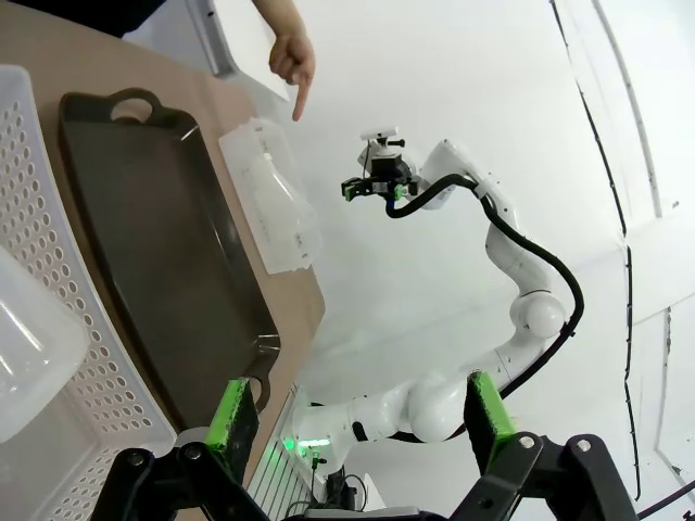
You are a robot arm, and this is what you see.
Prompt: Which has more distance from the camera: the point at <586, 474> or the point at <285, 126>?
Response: point at <285, 126>

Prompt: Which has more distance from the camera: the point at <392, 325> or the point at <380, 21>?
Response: point at <392, 325>

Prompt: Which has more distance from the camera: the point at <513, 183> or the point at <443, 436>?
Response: point at <513, 183>

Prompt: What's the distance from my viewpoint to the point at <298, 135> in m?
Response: 1.41

